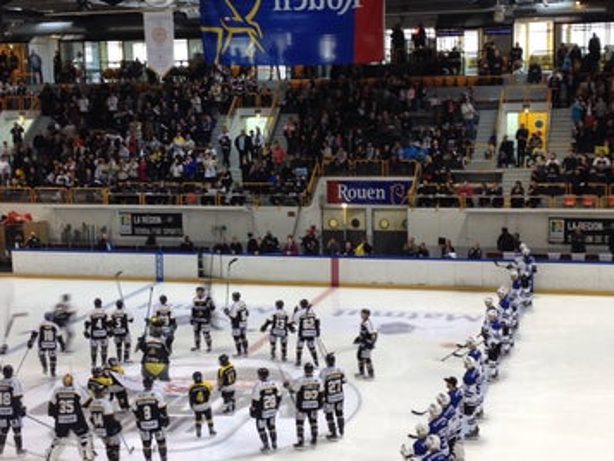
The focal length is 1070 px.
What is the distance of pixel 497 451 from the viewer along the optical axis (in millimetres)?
14913

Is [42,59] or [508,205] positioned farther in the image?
[42,59]

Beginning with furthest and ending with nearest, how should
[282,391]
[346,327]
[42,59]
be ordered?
[42,59]
[346,327]
[282,391]

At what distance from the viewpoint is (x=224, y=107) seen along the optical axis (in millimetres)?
36916

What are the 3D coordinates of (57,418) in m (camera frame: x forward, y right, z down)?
(14.19, -3.31, 2.50)

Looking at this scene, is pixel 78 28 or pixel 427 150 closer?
pixel 427 150

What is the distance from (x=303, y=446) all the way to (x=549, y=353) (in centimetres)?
685

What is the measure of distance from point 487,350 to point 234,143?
1943 cm

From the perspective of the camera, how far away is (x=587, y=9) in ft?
114

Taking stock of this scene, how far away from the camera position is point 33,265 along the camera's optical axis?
3026 cm

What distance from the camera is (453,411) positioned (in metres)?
13.4

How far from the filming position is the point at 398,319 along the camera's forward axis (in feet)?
77.9

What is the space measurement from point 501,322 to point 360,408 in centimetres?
320

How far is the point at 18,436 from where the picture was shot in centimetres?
1527

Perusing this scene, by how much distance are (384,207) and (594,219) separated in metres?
5.90

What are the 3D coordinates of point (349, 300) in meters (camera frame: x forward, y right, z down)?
(25.97, 1.05, 1.69)

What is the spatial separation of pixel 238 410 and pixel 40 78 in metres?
28.1

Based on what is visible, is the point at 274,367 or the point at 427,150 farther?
the point at 427,150

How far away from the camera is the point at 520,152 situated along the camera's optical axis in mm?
31589

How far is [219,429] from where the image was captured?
16.2m

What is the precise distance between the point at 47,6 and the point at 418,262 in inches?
543

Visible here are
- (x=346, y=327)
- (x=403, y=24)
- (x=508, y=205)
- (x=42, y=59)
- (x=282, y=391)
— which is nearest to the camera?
(x=282, y=391)

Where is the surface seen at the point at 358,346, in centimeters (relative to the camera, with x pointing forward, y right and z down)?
(1984, 96, 215)
